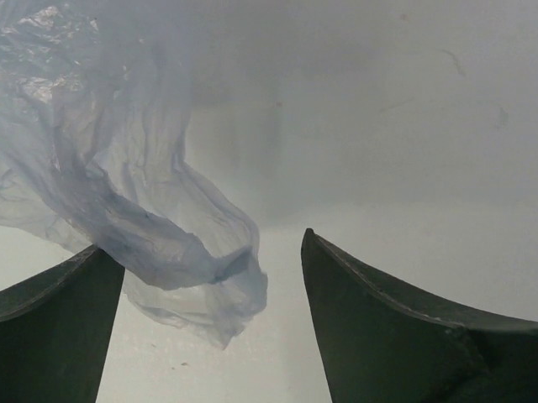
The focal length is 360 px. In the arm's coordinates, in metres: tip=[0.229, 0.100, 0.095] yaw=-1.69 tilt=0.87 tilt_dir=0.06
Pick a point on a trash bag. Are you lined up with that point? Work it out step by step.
Trash bag: pixel (193, 261)
Where the gripper would land, going straight down: (241, 222)
Error right in the picture ~ -0.006 m
Error up in the picture ~ -0.007 m
Picture right, in the arm's axes = (cos(yaw), sin(yaw)) = (cos(-1.69), sin(-1.69)) = (-0.119, -0.993)
Picture up, in the arm's axes = (-sin(yaw), cos(yaw)) = (0.993, -0.119)
Move = error right * picture right + error up * picture up = -0.006 * (-0.119, -0.993) + (-0.007) * (0.993, -0.119) = (-0.006, 0.007) m
Goal = tip + move = (0.229, 0.100) + (-0.006, 0.007) = (0.223, 0.107) m
Length of the move = sqrt((-0.006)**2 + 0.007**2) = 0.009 m
Lined up (within 0.02 m)? 0.009 < 0.02, so yes
